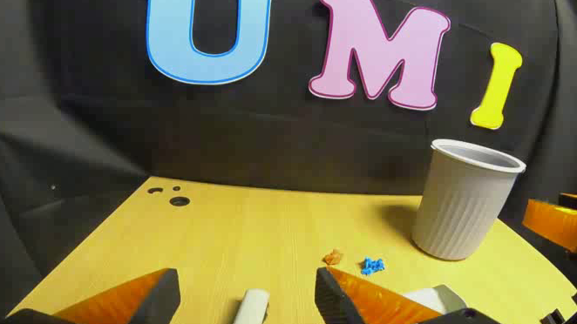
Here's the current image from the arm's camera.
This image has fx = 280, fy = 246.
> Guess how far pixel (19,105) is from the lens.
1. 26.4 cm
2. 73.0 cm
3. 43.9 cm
3
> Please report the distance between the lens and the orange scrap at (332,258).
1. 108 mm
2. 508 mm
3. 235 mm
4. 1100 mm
2
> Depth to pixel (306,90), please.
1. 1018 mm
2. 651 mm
2
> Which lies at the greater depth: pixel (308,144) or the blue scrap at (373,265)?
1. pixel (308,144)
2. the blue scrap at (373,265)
1
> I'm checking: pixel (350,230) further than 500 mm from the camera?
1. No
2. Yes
2
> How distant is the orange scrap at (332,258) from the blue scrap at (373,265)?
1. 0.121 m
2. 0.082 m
2
